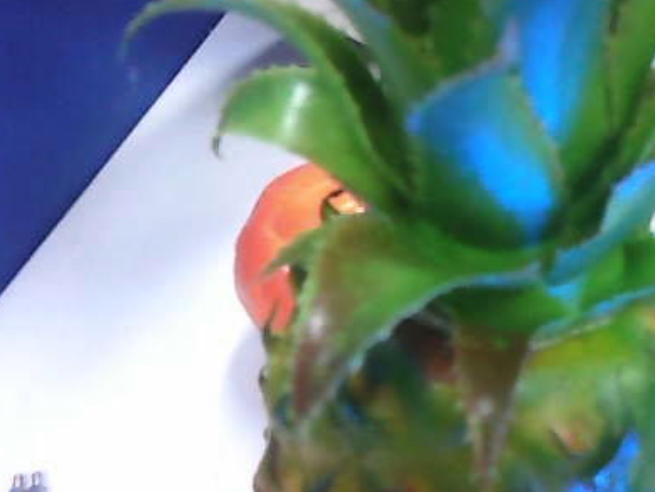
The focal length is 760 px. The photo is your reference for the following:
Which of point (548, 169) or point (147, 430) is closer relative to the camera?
point (548, 169)

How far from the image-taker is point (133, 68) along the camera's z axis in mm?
396

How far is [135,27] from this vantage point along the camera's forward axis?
0.373 m

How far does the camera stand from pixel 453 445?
114 mm

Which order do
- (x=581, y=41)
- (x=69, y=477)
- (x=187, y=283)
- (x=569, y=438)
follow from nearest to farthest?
(x=581, y=41)
(x=569, y=438)
(x=69, y=477)
(x=187, y=283)

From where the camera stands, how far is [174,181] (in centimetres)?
36.4

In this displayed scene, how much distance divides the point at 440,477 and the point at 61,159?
27.6cm

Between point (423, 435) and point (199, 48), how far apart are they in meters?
0.385

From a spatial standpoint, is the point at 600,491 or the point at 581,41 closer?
the point at 581,41

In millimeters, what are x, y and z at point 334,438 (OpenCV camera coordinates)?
(1, 32, 127)

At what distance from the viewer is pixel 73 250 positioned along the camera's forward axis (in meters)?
0.331

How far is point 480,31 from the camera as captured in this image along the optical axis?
0.279ft

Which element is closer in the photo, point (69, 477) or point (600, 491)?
point (600, 491)

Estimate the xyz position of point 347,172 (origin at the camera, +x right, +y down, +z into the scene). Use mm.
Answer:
(3, -11, 112)

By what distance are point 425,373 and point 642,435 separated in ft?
0.112

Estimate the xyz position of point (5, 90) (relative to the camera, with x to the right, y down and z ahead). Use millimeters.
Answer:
(-122, -60, 309)

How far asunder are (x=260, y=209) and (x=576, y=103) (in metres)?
0.156

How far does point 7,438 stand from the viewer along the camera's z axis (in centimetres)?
26.1

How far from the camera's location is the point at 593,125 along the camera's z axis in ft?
0.316

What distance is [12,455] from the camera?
0.841 ft

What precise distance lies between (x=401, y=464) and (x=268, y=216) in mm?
125

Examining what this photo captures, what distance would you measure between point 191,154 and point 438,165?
0.978 ft

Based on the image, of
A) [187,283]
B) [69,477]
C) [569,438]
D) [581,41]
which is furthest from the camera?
[187,283]
